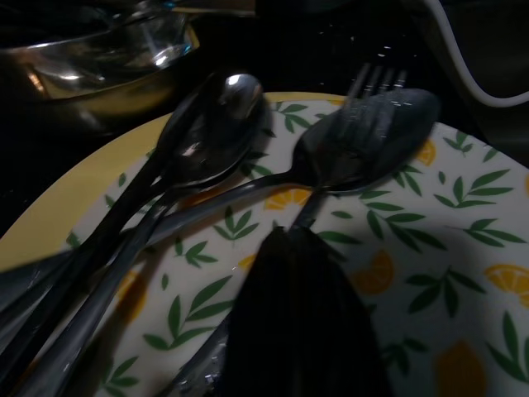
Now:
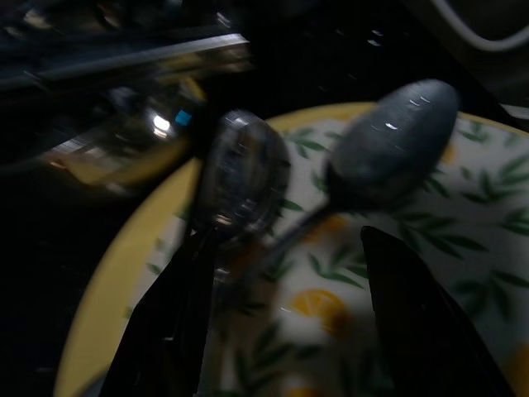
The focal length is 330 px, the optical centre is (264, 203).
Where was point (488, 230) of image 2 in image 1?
[452, 232]
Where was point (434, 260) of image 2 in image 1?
[395, 249]
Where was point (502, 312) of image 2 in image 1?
[449, 309]
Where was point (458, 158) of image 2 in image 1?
[438, 162]
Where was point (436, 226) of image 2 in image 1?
[403, 218]
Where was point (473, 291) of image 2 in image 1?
[426, 285]
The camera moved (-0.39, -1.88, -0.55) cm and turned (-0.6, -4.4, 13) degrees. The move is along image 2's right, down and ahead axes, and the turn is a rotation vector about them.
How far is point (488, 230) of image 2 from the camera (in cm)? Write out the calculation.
Same point in image 1: (452, 232)
Lens distortion: small
Without the rotation = (452, 232) rotated by (0.6, 4.4, -13) degrees = (488, 182)
Disparity in y = 182 - 230 = -48 px
Pixels from centre = 182 - 203 = -21 px
Depth = (focal length × move down - pixels from centre × move ahead) / disparity = (330 × (-1.88) - (-21) × (-0.55)) / (-48) = (-620.4 - 11.55) / (-48) = -631.95 / (-48) = 13.2 cm
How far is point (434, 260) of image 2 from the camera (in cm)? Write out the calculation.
Same point in image 1: (395, 249)
Lens distortion: small
Without the rotation = (395, 249) rotated by (0.6, 4.4, -13) degrees = (432, 212)
Disparity in y = 212 - 260 = -48 px
Pixels from centre = 212 - 203 = 9 px
Depth = (focal length × move down - pixels from centre × move ahead) / disparity = (330 × (-1.88) - 9 × (-0.55)) / (-48) = (-620.4 - (-4.95)) / (-48) = -615.45 / (-48) = 12.8 cm
